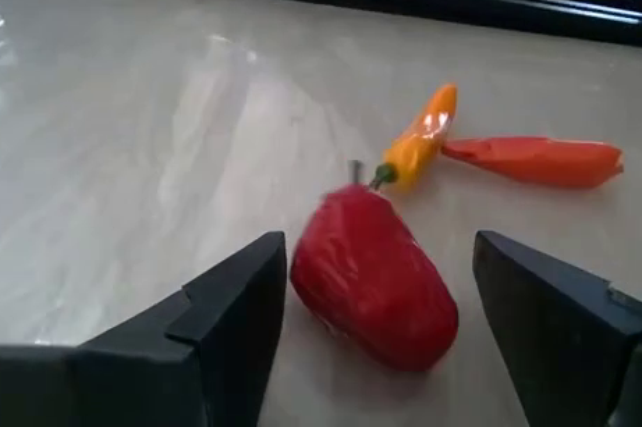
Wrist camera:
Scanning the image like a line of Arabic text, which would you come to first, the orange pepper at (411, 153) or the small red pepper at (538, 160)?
the small red pepper
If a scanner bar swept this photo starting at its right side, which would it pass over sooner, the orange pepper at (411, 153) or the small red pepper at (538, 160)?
the small red pepper
